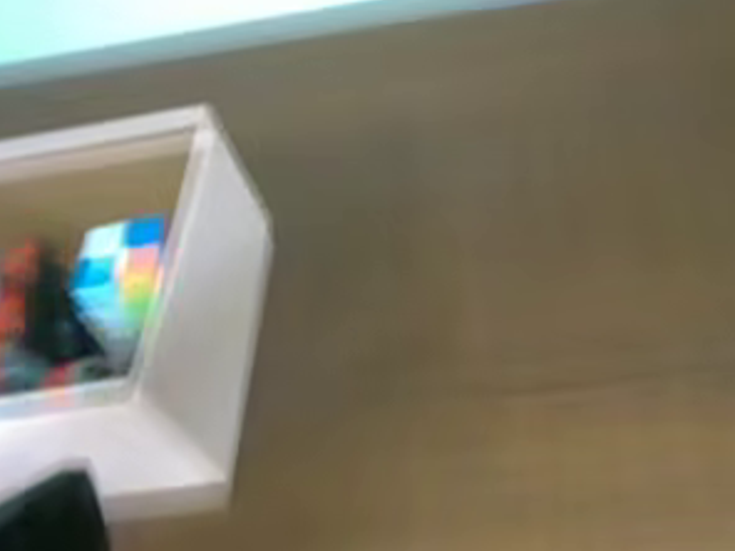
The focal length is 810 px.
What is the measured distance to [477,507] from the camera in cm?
39.7

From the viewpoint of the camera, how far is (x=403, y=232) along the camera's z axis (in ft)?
1.719

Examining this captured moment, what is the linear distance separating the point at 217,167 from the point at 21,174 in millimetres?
135

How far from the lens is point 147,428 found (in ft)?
1.314

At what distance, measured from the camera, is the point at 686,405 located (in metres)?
0.394

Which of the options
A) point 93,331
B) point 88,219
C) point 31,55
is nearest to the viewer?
point 93,331

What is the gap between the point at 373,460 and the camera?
0.429m

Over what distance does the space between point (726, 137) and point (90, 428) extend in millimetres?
404

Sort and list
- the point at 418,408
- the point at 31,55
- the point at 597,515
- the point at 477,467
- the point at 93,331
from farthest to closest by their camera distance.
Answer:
the point at 31,55
the point at 93,331
the point at 418,408
the point at 477,467
the point at 597,515

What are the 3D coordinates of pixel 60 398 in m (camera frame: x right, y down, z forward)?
(-0.133, 0.053, 0.386)

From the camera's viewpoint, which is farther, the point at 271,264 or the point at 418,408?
the point at 271,264

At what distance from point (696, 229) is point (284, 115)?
32.8cm

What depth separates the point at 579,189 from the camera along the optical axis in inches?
19.78

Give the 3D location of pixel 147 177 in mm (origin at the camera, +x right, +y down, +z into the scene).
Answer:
(-134, -62, 529)

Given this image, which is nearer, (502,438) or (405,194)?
(502,438)

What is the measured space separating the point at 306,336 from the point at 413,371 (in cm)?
7.4

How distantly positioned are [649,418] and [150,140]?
329 millimetres

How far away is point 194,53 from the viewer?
72.6 centimetres

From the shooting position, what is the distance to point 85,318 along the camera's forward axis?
0.507 metres

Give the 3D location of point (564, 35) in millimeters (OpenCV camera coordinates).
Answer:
(155, -188, 606)

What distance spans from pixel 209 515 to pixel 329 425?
73 millimetres

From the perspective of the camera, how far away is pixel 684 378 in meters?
0.403

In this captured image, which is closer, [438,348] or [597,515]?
[597,515]
